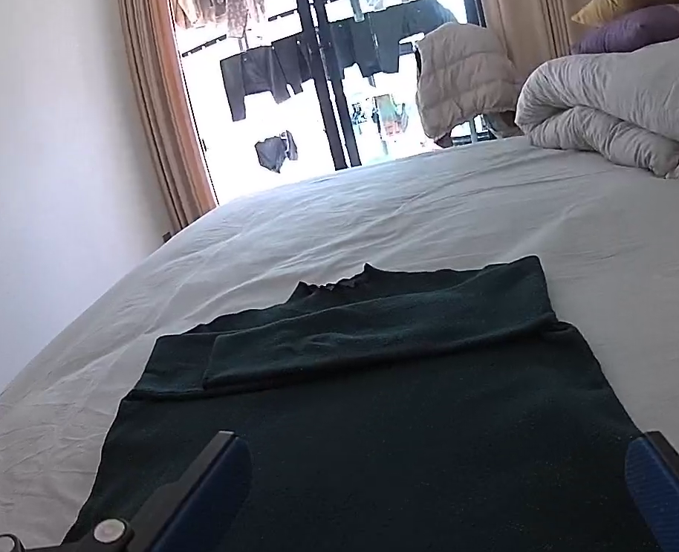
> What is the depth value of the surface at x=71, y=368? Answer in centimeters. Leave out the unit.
61.5
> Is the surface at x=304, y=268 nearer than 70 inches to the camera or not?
yes
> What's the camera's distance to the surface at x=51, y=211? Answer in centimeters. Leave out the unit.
162.9
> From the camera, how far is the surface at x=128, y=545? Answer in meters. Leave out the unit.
0.069
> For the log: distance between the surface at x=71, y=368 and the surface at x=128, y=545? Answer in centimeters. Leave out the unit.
67.2
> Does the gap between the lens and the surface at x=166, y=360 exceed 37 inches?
no
